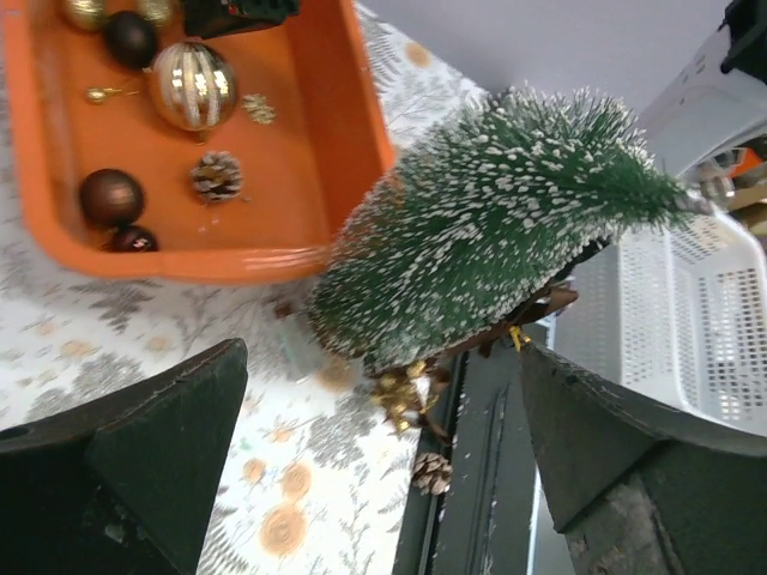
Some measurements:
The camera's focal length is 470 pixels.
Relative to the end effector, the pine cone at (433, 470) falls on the right.
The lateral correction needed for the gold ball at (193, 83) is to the left.
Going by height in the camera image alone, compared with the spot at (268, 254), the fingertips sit lower.
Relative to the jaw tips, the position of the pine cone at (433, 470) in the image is lower.
